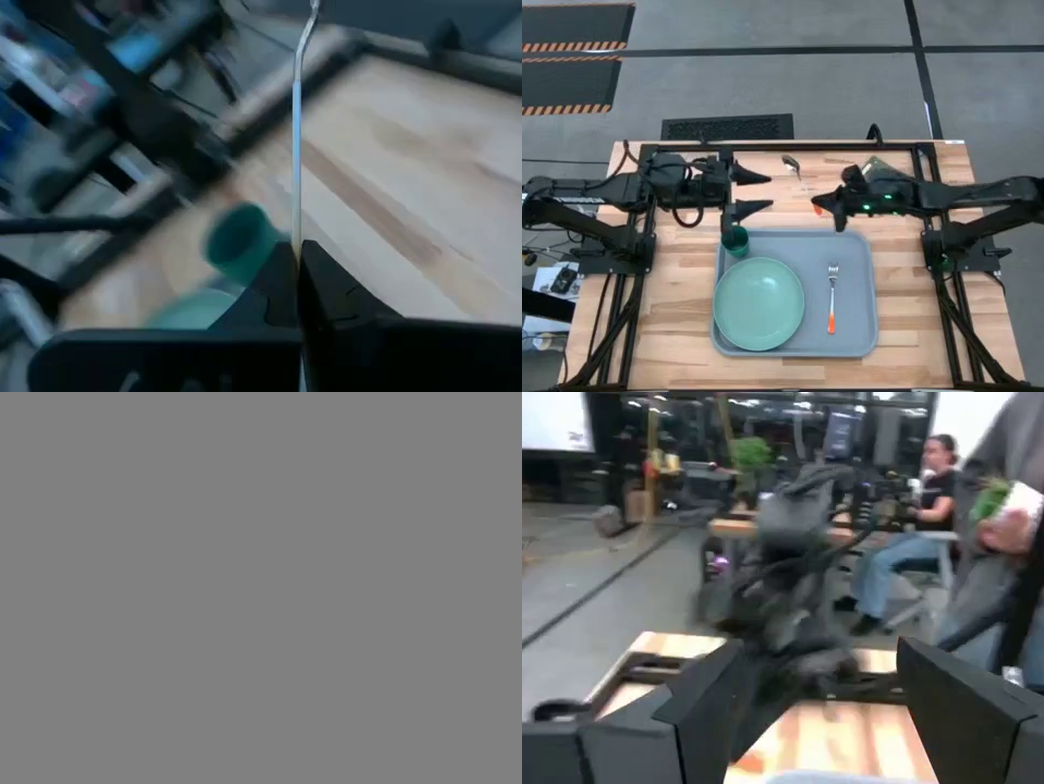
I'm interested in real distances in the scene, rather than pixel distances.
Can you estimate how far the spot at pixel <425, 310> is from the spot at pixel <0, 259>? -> 66.9cm.
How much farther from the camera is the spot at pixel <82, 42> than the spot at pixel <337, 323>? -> 44.9cm.
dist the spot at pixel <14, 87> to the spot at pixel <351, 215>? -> 210.4cm.
